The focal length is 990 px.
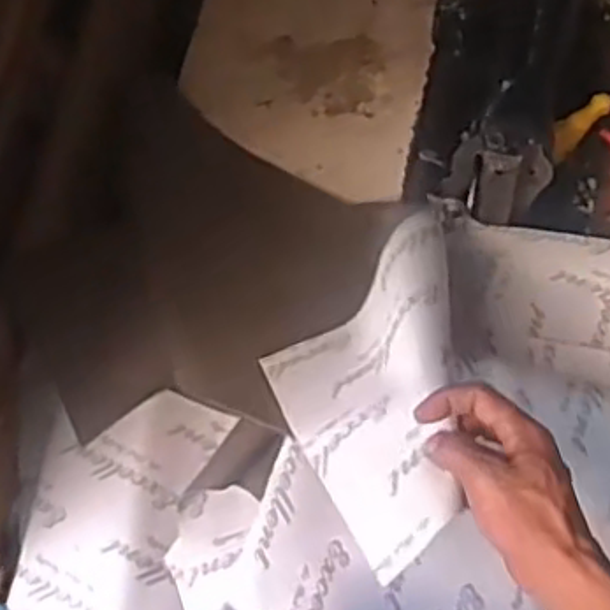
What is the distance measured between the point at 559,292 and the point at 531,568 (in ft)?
1.171

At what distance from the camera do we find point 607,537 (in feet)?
2.539

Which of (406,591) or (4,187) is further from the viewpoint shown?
(4,187)

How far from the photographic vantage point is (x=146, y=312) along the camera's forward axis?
2.848ft

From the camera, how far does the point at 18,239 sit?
0.911 metres

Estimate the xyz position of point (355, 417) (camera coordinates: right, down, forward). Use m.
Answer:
(0.036, 0.078, 0.693)

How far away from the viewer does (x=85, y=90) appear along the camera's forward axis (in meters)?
0.999

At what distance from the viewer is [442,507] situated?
0.622 metres

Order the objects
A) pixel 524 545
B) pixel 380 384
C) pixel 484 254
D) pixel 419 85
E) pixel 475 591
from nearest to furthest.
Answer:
pixel 524 545, pixel 380 384, pixel 475 591, pixel 484 254, pixel 419 85

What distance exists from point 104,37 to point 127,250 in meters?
0.269

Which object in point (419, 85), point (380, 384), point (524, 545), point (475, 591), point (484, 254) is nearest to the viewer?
point (524, 545)

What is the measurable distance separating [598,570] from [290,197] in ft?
1.570

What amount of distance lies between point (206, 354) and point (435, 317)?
0.659 ft

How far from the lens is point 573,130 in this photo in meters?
0.913

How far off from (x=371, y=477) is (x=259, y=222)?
33.4cm

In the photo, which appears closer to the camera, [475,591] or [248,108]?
[475,591]

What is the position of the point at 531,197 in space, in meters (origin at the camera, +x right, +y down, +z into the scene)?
(0.185, -0.087, 0.801)

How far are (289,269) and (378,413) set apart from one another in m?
0.231

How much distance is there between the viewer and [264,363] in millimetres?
781

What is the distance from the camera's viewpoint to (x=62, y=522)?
0.840 metres

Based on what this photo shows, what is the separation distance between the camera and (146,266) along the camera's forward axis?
896 millimetres

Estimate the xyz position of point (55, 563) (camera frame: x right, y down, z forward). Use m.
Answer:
(-0.206, 0.213, 0.833)

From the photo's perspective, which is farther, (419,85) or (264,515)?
(419,85)
